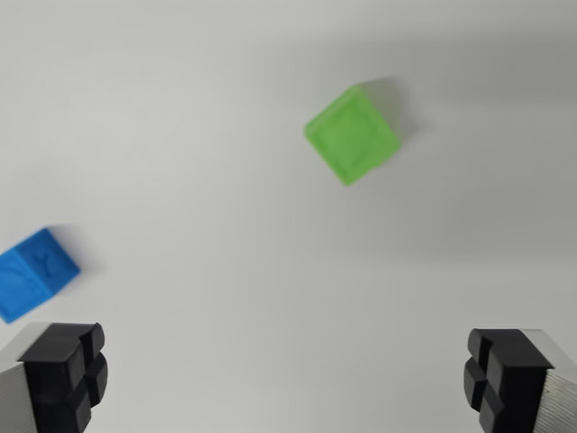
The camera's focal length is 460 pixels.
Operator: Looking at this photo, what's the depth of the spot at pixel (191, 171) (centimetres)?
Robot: Maybe 40.9 centimetres.
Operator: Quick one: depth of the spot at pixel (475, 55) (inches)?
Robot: Roughly 14.8 inches.
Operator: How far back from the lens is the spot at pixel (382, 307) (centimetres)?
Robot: It's roughly 44.4 centimetres from the lens.
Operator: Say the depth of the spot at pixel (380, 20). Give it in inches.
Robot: Roughly 14.5 inches.
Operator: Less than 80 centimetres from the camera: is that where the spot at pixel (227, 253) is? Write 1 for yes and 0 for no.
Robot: 1
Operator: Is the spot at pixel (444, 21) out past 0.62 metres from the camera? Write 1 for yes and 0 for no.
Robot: 0
